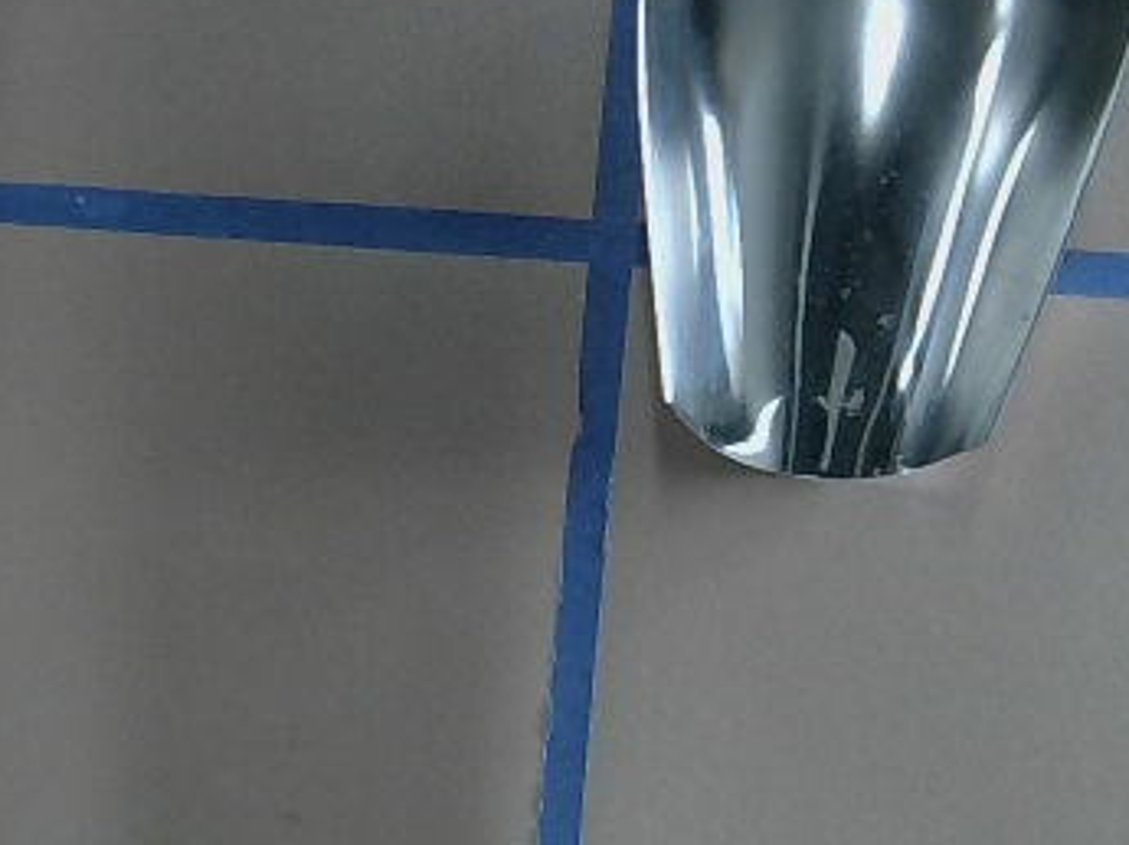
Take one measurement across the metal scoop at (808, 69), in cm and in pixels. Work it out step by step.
Physical size: about 9.6 cm
Edge pixels: (640, 19), (1095, 156)
Size in the image = sqrt((1095 - 640)^2 + (156 - 19)^2) = 475 px
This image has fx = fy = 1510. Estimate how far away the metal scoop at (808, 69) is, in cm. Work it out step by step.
Depth = focal length * physical size / size in the image = 1510 * 9.6 / 475 = 30.5 cm
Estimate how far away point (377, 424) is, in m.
0.35
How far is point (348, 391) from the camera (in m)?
0.35
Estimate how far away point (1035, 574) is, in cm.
33.5
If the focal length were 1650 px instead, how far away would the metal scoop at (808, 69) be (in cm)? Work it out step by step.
Depth = focal length * physical size / size in the image = 1650 * 9.6 / 475 = 33.3 cm
